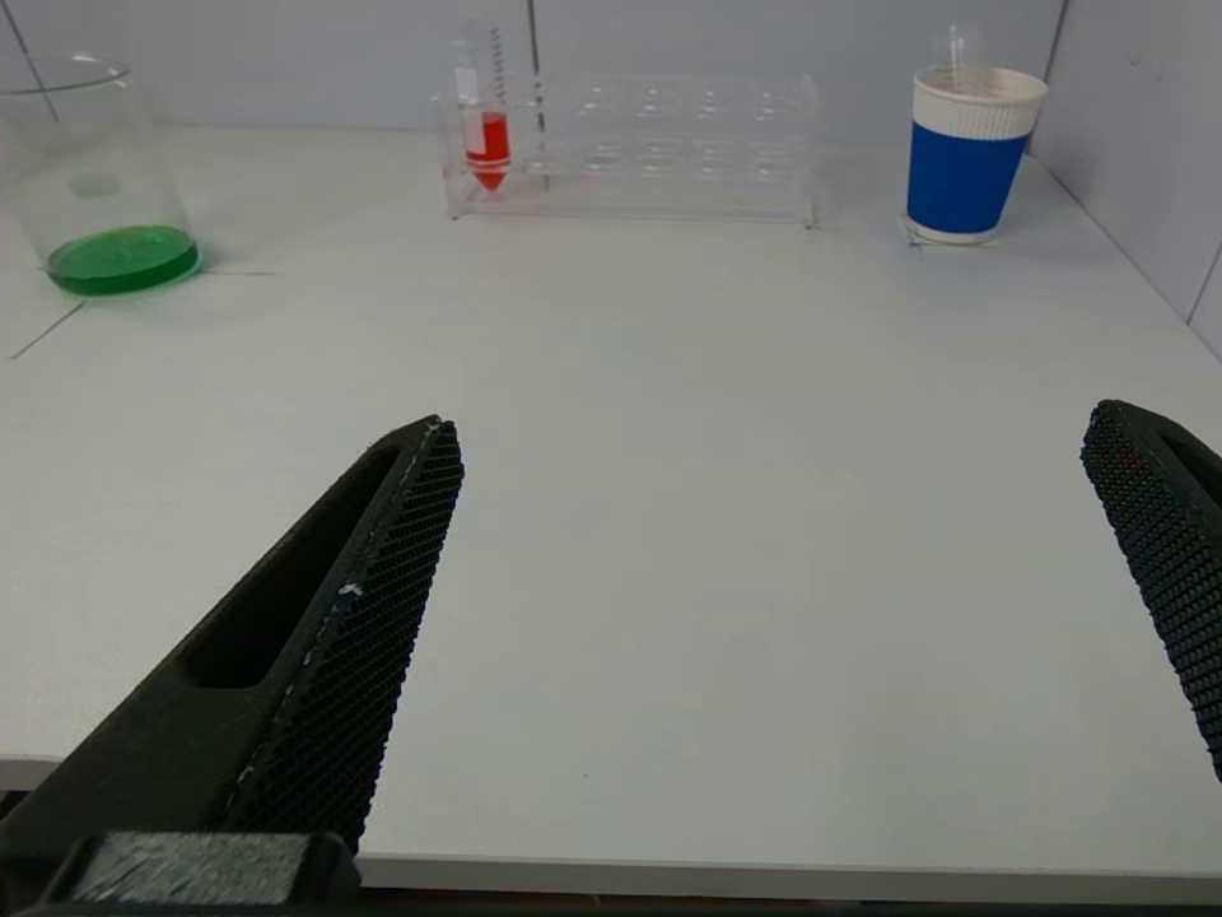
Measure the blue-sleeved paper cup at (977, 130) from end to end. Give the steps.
Real size ≈ 10.7 cm
Edges: (970, 243), (981, 69)
Size in the image = √((981 - 970)² + (243 - 69)²) = 174 px
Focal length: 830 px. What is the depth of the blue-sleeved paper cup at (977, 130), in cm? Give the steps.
Depth = focal length × real size / size in the image = 830 × 10.7 / 174 = 51.0 cm
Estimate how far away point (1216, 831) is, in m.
0.227
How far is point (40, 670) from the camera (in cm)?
25.7
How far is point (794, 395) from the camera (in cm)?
38.9
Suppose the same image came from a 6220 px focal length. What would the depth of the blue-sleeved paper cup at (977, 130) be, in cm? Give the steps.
Depth = focal length × real size / size in the image = 6220 × 10.7 / 174 = 382.5 cm
